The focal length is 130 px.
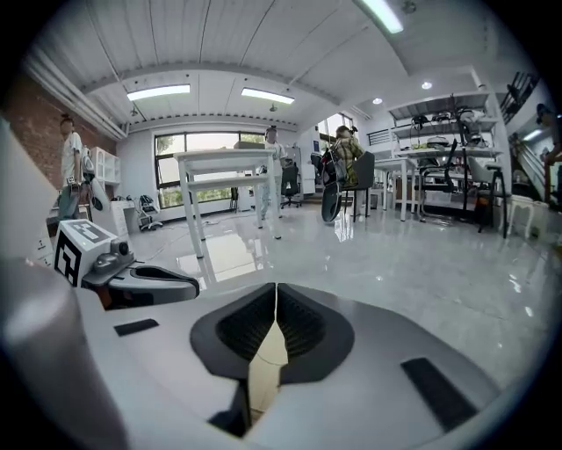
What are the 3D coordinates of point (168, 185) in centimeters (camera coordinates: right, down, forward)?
(-322.9, -104.2, 320.3)

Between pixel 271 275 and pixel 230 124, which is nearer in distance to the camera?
pixel 271 275

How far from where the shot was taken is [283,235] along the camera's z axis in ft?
4.260

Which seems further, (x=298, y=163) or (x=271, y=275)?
(x=298, y=163)

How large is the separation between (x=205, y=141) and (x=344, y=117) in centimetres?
758.6

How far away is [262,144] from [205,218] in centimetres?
278.5

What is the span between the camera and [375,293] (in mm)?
432

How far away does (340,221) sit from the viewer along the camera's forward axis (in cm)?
164.2

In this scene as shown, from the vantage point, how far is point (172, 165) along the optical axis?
3.173 metres

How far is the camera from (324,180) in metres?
1.583

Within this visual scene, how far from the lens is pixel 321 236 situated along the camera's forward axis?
1.167 metres

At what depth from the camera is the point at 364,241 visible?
941 mm

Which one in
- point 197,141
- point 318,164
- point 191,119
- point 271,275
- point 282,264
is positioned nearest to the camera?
point 271,275

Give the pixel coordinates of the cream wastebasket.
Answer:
[264,370]

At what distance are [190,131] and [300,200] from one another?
4215mm

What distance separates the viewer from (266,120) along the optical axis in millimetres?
3832

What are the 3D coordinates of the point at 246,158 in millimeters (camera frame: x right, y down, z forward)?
(-259, -516, 1035)

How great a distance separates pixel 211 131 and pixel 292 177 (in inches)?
120.91
